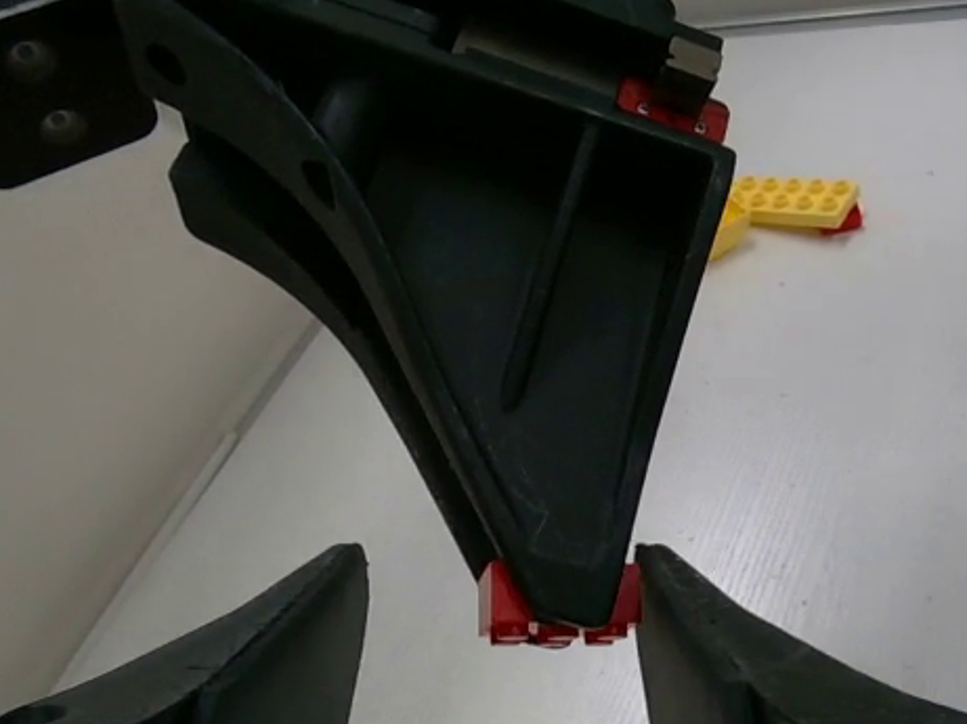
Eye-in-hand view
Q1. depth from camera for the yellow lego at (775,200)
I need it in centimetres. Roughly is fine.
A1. 51 cm

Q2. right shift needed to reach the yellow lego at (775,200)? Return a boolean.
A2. true

